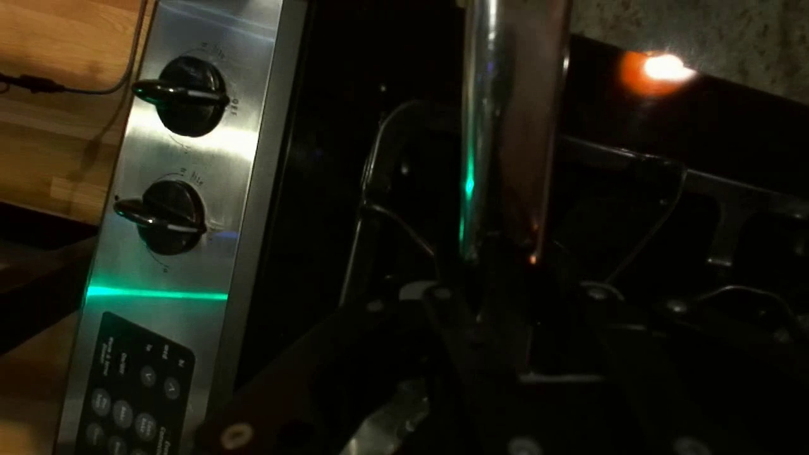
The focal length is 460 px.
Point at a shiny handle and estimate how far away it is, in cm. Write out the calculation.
Position in the image: (158, 92)
Edge pixels: (133, 92), (222, 92)
Span in pixels = 222 - 133 = 89 px
Real span: about 4.8 cm
Distance from the camera = focal length * real span / span in pixels = 460 * 4.8 / 89 = 24.8 cm
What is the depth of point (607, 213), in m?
0.286
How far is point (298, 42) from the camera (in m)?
0.267
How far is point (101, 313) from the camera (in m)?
0.318
